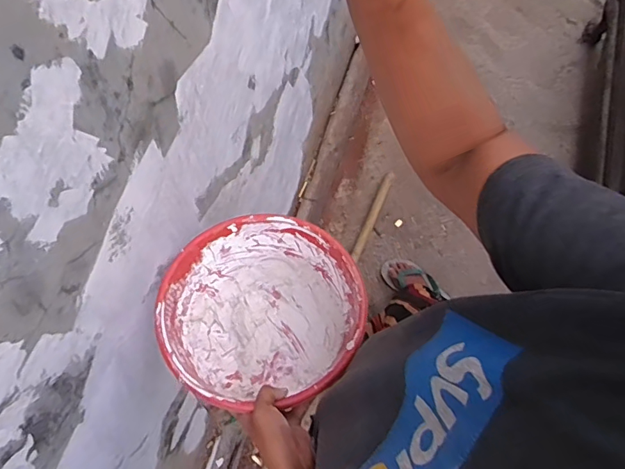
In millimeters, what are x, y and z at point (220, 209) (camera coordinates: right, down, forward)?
(-156, -43, 808)

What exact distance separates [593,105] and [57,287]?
1568 millimetres

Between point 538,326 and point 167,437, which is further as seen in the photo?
point 167,437

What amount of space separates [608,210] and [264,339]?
50.2 cm

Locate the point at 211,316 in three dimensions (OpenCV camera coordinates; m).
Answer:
(-0.144, 0.117, 0.680)

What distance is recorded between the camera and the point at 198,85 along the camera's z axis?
1.955 feet

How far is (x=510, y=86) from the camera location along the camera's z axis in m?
1.609

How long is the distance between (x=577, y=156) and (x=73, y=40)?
5.202 ft

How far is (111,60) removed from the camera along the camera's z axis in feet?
1.381

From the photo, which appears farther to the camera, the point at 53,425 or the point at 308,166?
the point at 308,166

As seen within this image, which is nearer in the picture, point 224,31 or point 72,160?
point 72,160

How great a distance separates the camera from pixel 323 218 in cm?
148.5

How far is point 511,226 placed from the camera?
294mm

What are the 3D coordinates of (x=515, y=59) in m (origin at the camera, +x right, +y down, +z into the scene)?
(0.743, -0.642, 1.687)

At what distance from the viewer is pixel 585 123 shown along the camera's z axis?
58.72 inches

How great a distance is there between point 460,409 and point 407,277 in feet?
3.862

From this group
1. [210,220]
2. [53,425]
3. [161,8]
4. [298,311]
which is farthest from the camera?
[210,220]

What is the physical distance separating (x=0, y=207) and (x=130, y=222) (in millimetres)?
184

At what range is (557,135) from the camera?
1542mm

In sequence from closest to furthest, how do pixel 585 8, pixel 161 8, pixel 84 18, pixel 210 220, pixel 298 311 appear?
pixel 84 18 → pixel 161 8 → pixel 298 311 → pixel 210 220 → pixel 585 8

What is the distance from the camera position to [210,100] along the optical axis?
2.097 feet

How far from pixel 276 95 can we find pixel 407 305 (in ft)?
1.561

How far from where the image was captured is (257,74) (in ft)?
2.580
